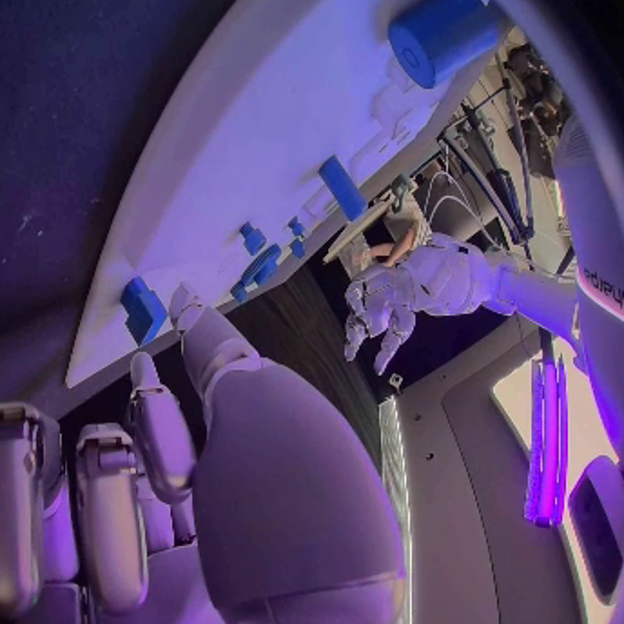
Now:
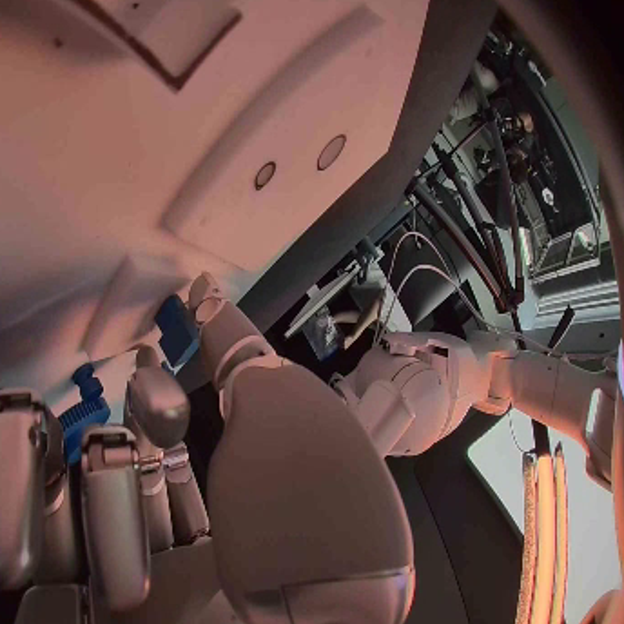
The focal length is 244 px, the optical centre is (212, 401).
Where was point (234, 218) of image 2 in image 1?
[367, 163]
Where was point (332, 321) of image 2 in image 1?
[368, 252]
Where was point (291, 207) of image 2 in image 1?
[381, 159]
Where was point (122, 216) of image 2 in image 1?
[347, 156]
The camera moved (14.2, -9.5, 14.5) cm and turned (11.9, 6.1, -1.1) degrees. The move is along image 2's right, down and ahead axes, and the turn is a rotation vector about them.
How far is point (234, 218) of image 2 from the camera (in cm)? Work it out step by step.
In image 1: (367, 163)
Lens distortion: too large to triangulate
Depth by eye ≈ 10.2 cm
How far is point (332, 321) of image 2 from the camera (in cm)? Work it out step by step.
In image 1: (368, 252)
Lens distortion: too large to triangulate
Depth by eye ≈ 177.0 cm
